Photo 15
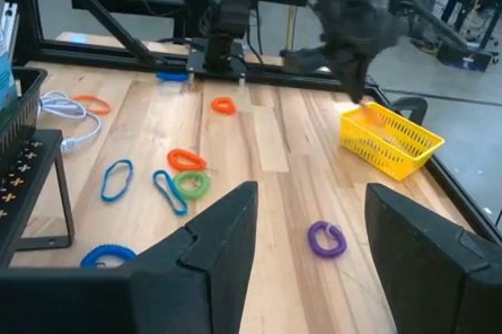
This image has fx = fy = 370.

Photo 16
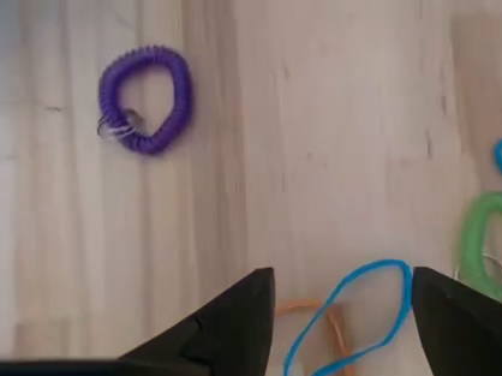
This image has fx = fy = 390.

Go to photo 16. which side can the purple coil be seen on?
left

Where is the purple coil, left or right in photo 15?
right

